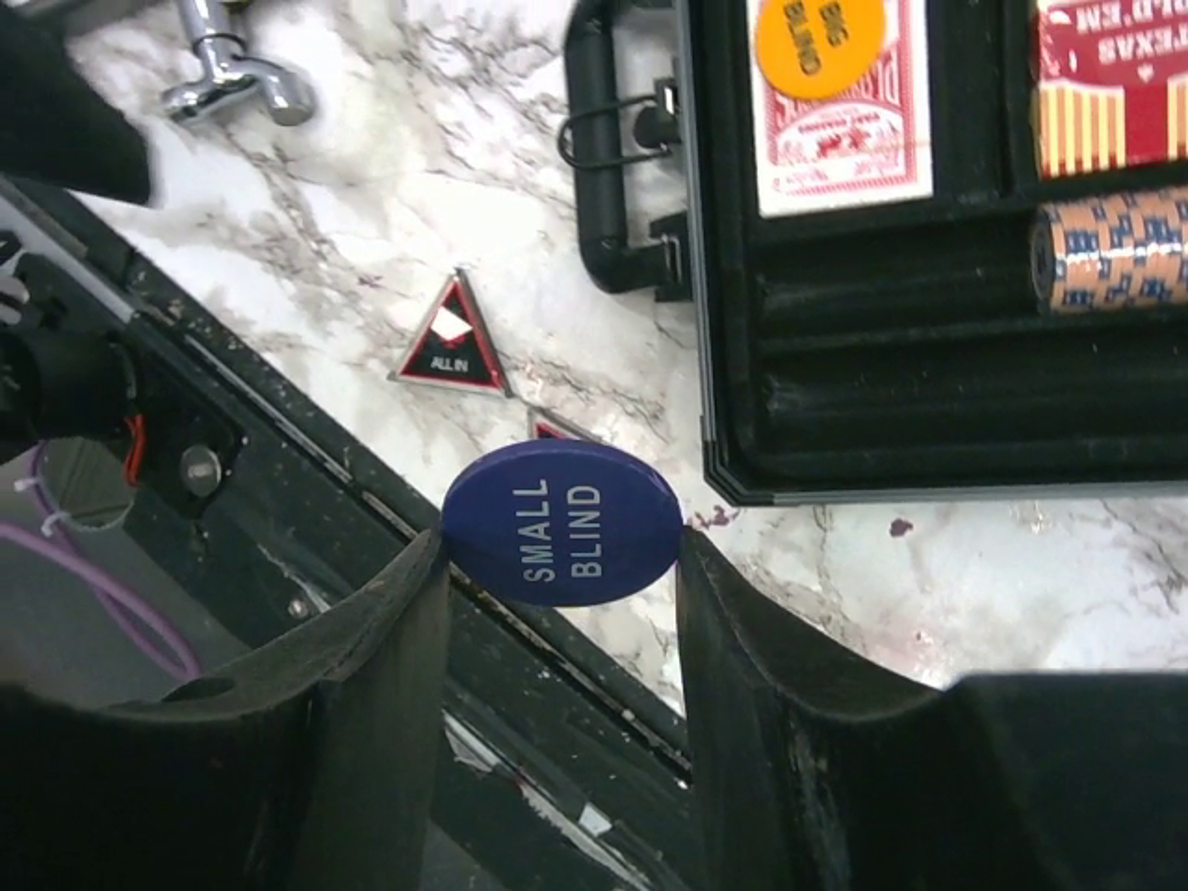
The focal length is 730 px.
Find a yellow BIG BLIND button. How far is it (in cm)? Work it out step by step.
Position in the image: (813, 45)
Edges: (756, 50), (880, 50)
Apparent span = 880 − 756 = 124 px
Physical span ≈ 4.7 cm
Depth = focal length × physical span / apparent span = 730 × 4.7 / 124 = 27.7 cm
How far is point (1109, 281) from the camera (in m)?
0.246
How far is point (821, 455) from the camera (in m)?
0.290
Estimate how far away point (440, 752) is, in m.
0.109
